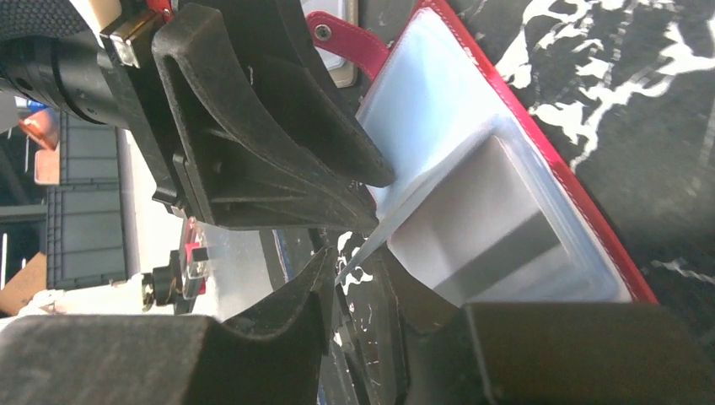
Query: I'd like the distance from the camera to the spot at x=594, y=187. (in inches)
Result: I'd say 5 inches.
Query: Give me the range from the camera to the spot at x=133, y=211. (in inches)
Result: About 87 inches.
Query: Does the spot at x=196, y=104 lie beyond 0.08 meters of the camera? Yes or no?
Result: yes
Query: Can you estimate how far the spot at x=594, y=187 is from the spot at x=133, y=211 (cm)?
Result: Best guess: 253 centimeters.
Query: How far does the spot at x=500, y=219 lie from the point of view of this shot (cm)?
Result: 15 centimeters or so.
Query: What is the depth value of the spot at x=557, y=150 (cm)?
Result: The camera is 13 centimeters from the spot at x=557, y=150.
